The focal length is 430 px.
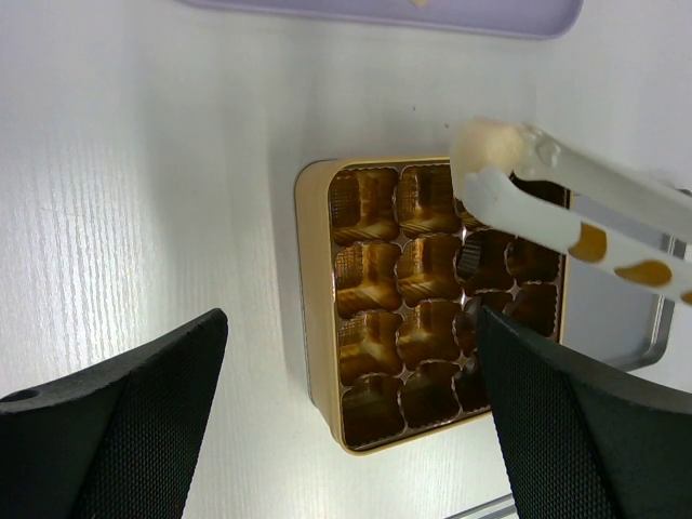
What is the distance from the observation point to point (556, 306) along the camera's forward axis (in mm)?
294

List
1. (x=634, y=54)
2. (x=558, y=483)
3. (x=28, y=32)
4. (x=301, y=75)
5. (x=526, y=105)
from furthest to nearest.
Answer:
(x=634, y=54), (x=526, y=105), (x=301, y=75), (x=28, y=32), (x=558, y=483)

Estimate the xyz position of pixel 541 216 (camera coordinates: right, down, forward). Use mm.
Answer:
(69, -16, 155)

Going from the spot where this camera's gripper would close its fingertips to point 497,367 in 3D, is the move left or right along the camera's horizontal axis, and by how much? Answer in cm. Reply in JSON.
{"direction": "right", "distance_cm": 4.5}

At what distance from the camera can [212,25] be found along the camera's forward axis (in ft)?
0.767

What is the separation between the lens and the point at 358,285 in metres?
0.271

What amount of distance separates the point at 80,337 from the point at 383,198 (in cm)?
19.3

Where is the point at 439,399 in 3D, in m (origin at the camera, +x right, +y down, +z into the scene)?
(0.057, 0.091, 0.279)

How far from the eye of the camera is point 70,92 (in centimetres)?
21.5

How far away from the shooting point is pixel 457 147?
171mm

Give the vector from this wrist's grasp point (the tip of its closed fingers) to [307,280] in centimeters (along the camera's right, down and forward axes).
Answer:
(-2.7, -0.6, 12.4)

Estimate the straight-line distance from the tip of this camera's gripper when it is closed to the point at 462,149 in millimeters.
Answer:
80

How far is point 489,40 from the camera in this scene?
11.97 inches

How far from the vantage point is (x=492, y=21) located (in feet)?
0.984

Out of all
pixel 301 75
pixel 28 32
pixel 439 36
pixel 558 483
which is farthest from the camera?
pixel 439 36

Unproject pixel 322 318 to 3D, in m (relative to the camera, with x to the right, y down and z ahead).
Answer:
(-0.018, 0.034, 0.256)

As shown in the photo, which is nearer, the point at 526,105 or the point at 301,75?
the point at 301,75

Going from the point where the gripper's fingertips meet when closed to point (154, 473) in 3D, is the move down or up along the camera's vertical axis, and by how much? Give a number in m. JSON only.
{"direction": "down", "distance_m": 0.030}

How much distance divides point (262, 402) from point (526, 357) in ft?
0.744

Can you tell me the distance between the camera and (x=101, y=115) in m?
0.222

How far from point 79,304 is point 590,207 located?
0.399m

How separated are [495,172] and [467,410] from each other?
17.7cm

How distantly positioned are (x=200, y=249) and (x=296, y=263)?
0.201ft

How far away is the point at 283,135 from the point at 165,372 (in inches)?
7.48

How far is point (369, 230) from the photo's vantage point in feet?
0.844

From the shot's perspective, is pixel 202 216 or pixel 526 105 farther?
pixel 526 105
